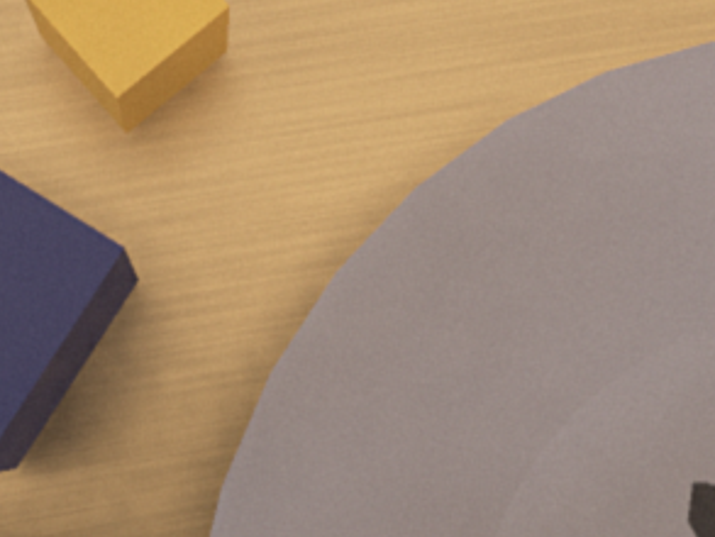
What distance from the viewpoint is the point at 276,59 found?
220 mm

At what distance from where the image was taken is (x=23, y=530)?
203mm

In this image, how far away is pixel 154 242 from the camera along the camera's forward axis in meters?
0.213

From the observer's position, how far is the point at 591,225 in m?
0.208

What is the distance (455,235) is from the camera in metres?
0.200

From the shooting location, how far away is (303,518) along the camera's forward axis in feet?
0.631
